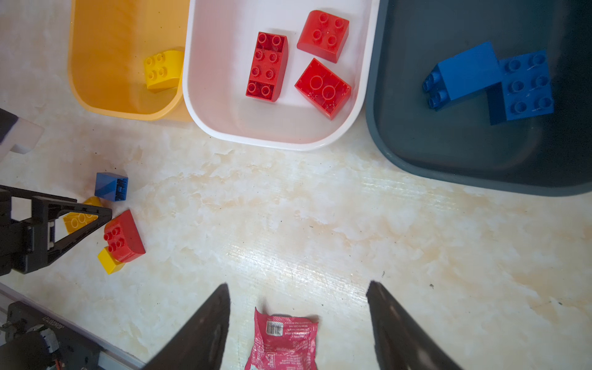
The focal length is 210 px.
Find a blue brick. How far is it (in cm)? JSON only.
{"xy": [521, 98], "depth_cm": 16.8}
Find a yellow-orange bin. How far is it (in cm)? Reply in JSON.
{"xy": [120, 31], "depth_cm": 26.7}
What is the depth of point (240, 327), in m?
0.259
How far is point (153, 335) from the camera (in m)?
0.292
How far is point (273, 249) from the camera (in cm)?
24.7
